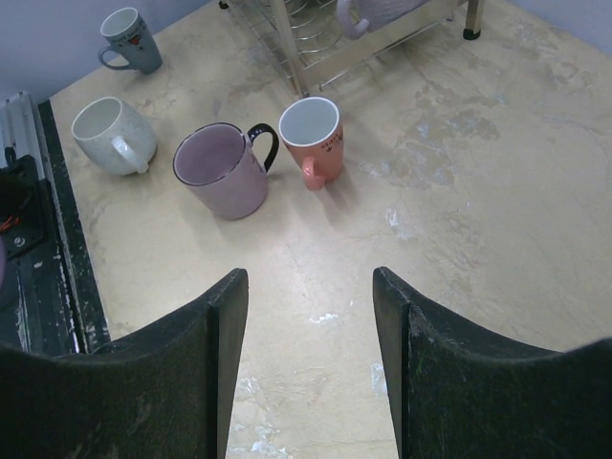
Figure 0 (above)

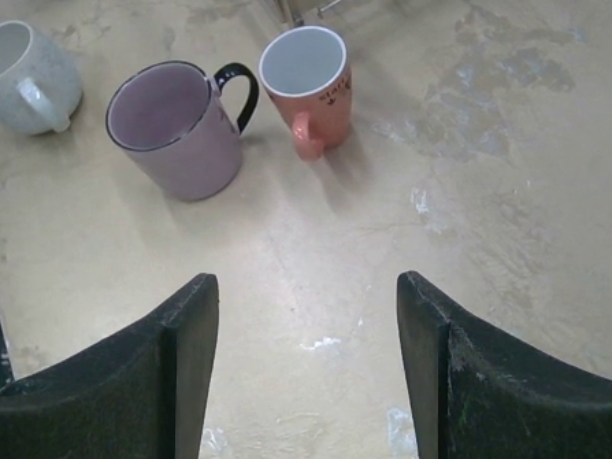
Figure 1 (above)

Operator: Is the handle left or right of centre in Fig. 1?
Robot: left
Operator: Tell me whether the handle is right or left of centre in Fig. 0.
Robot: left
